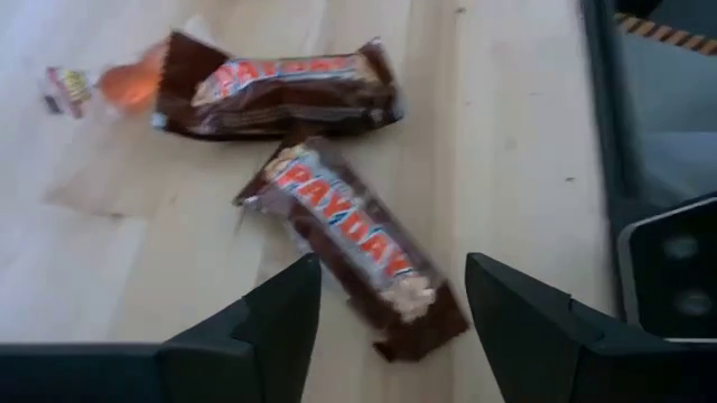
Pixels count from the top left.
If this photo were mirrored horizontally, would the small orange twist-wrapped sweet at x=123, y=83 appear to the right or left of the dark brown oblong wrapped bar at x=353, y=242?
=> right
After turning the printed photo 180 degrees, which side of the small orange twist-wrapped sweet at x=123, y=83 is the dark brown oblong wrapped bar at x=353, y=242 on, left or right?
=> left
